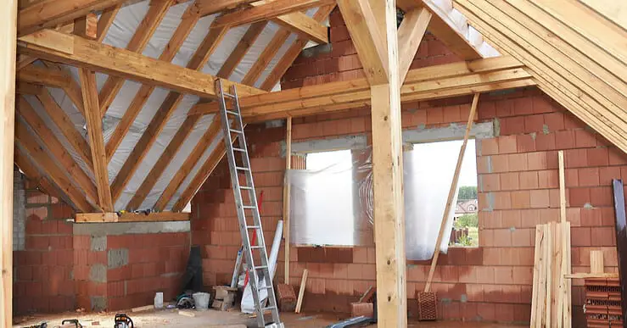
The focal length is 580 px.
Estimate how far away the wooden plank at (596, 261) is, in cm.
607.8
